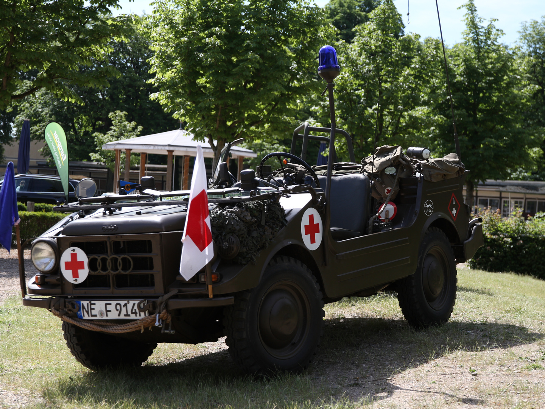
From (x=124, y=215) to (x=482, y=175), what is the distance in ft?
70.2

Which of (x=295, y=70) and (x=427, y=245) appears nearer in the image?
(x=427, y=245)

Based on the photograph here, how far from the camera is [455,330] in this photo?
613 centimetres

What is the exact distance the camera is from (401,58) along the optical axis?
49.1ft

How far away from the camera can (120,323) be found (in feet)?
13.2

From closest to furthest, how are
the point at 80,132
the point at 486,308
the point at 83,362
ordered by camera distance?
the point at 83,362, the point at 486,308, the point at 80,132

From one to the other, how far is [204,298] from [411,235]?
9.32ft

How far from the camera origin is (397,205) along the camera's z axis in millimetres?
6234

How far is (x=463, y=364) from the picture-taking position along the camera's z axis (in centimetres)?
479

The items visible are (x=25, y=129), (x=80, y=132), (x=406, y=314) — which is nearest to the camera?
(x=406, y=314)

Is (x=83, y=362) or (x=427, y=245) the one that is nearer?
(x=83, y=362)

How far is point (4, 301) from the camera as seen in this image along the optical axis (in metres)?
8.16

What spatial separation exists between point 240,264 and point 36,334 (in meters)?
3.34

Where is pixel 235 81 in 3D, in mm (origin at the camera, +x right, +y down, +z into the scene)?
(-825, -2735, 13012)

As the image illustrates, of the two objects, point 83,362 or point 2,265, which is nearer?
point 83,362

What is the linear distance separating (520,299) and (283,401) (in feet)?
22.2

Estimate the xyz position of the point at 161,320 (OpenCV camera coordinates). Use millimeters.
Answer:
(-726, 758, 3799)

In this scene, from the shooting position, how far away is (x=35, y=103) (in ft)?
129

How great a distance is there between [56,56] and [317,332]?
10.3 m

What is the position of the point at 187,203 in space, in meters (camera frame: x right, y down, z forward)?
(-0.64, -0.01, 4.37)

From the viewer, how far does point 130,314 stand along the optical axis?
3.94m

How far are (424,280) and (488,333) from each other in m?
0.82

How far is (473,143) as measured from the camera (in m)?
23.4
